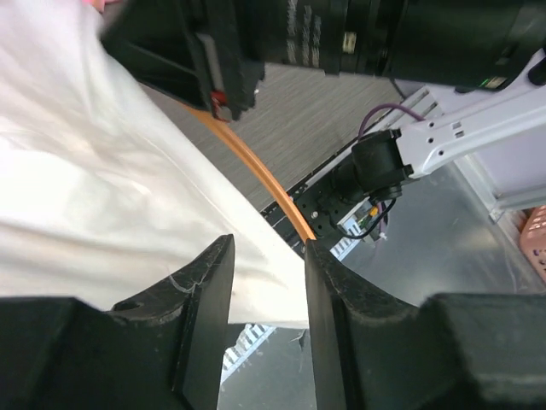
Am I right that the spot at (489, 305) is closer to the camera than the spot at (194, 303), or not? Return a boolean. true
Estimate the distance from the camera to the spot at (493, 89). 5.0 in
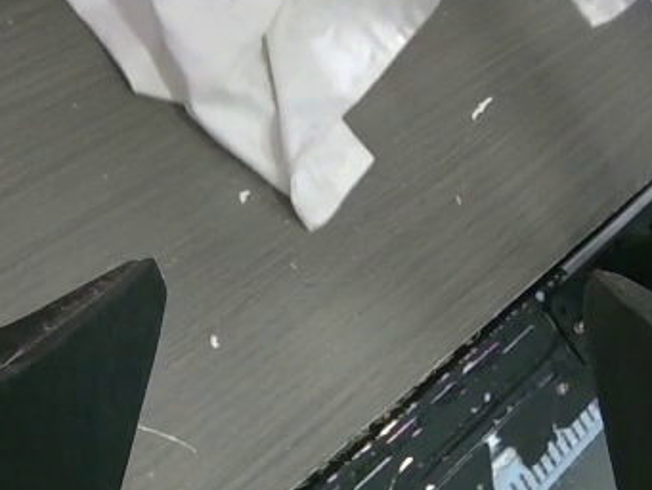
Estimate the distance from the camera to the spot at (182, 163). 21.4 in
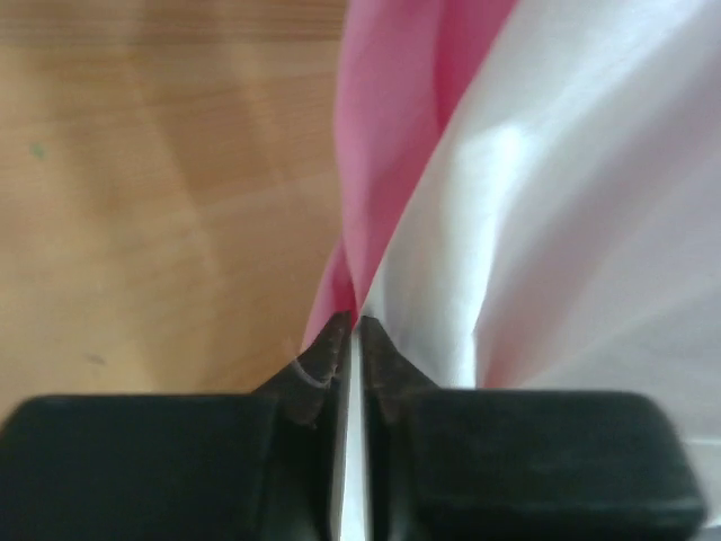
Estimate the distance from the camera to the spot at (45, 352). 6.4 in
